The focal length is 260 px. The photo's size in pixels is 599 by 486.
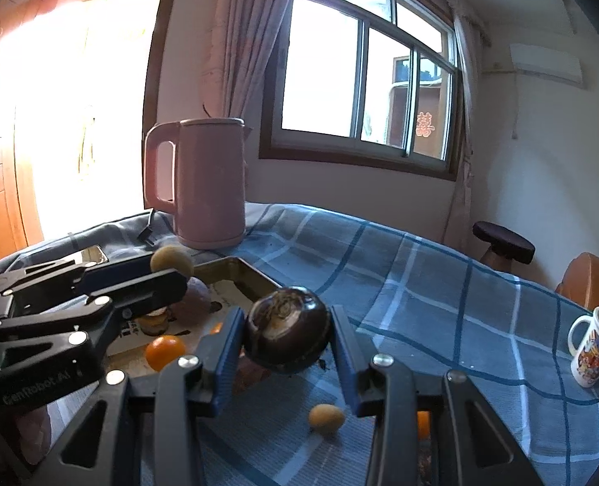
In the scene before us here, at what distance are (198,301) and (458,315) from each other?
0.340 m

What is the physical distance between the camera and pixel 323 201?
1.429 meters

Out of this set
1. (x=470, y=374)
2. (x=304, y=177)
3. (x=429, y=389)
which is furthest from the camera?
(x=304, y=177)

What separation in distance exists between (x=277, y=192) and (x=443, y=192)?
5.160 feet

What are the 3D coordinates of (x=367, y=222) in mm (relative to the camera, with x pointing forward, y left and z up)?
(458, -126, 38)

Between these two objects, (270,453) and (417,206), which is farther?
(417,206)

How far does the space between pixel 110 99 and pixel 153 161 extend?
109.1 centimetres

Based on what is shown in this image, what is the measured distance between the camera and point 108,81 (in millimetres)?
862

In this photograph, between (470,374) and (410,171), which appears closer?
(470,374)

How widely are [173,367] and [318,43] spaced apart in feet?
5.185

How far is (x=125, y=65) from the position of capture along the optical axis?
2.530ft

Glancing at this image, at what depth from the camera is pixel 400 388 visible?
2.48 inches

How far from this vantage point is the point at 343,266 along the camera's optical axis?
0.396 metres

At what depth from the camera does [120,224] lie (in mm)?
410

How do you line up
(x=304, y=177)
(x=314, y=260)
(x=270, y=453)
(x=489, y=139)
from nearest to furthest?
(x=270, y=453), (x=314, y=260), (x=304, y=177), (x=489, y=139)

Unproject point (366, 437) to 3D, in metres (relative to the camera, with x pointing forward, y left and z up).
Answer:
(0.152, -0.056, -0.153)

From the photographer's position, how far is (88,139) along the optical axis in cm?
104.6

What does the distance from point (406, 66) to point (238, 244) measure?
1890 millimetres

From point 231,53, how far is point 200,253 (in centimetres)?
88.9

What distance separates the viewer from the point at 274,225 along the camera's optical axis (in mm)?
494

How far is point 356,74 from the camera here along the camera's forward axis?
4.221ft

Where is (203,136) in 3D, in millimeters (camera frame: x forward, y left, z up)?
(361, 151, 172)

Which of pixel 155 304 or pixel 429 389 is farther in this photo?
pixel 155 304
